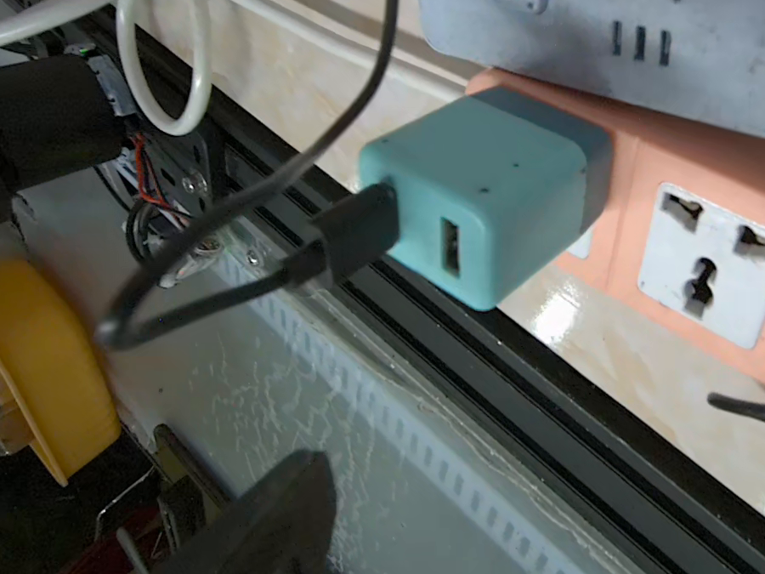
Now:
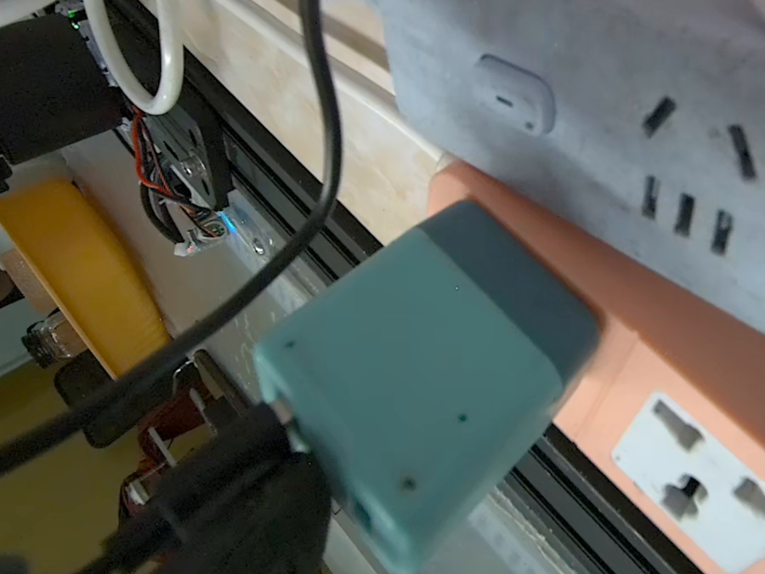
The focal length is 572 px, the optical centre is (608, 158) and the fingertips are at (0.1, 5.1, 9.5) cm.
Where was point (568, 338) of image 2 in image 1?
[589, 137]
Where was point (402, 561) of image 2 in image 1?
[482, 269]
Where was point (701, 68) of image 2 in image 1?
out of view
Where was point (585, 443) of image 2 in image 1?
[611, 293]
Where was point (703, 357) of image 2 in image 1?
[684, 142]
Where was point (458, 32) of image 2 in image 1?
out of view
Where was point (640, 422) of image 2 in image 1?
[654, 228]
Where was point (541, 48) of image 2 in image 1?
out of view
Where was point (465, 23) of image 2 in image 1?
out of view
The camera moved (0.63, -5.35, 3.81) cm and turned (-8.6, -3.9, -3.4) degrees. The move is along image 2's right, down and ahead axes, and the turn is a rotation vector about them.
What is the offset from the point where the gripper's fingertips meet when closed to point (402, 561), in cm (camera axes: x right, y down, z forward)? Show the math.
In image 1: (482, 269)
Lens distortion: small
Without the rotation = (482, 269) rotated by (8.6, 3.9, 3.4) degrees = (520, 175)
Disparity in y = 175 - 561 = -386 px
Pixels from centre = 175 - 158 = 17 px
Depth = (focal length · move down - pixels from centre · move ahead) / disparity = (572 · (-5.35) - 17 · 3.81) / (-386) = (-3060.2 - 64.77) / (-386) = -3124.97 / (-386) = 8.1 cm
Right of the camera ≈ -2.9 cm
Down from the camera ≈ 5.3 cm
Offset = (right, down, depth) - fingertips = (-2.9, 5.3, 8.1) - (0.1, 5.1, 9.5) = (-3.0, 0.2, -1.4) cm
Would the fingertips close on that exact spot? maybe
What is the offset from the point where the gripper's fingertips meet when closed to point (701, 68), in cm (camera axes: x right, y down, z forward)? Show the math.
In image 1: out of view, so can't triangulate
Depth by eye ≈ 8.0 cm
Right of the camera = (x - centre x) · depth / focal length = (701 - 608) · 8.0 / 572 = 1.3 cm
Down from the camera = (y - centre y) · depth / focal length = (68 - 158) · 8.0 / 572 = -1.3 cm
Offset = (right, down, depth) - fingertips = (1.3, -1.3, 8.0) - (0.1, 5.1, 9.5) = (1.2, -6.4, -1.5) cm
Would the fingertips close on that exact spot? no
